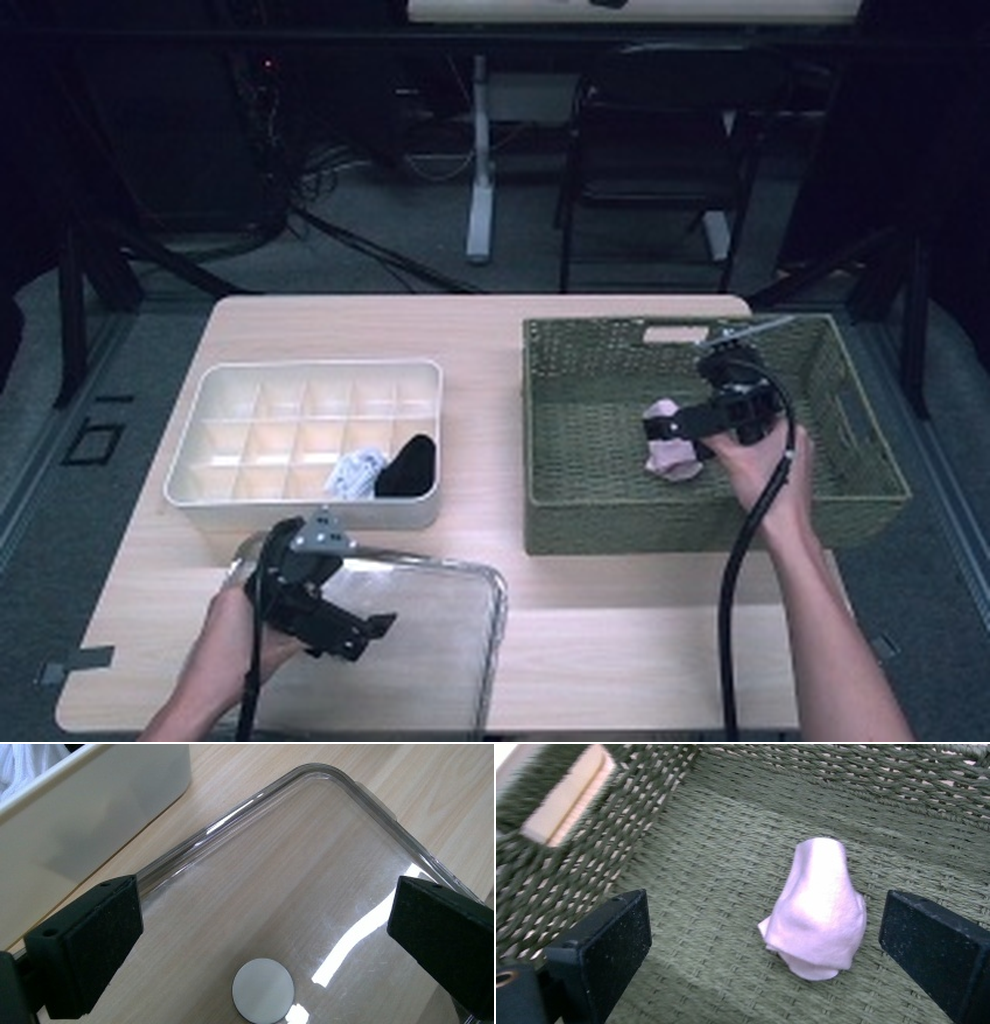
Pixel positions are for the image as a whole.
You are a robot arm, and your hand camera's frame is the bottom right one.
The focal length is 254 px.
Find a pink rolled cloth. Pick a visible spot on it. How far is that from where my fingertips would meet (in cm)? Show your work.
Where the fingertips would meet: pixel (762, 903), depth ≈ 11.2 cm
Pink rolled cloth: pixel (819, 913), depth ≈ 15.7 cm
Ahead = object depth − fingertip depth = 15.7 − 11.2 = 4.5 cm
Right of the fingertips ≈ 3.9 cm
Down from the fingertips ≈ 1.0 cm
Distance = √(ahead² + right² + down²) = √(4.5² + 3.9² + 1.0²) = 6.0 cm
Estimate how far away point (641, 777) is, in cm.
21.4
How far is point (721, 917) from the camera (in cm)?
21.3
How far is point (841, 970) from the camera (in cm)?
18.8
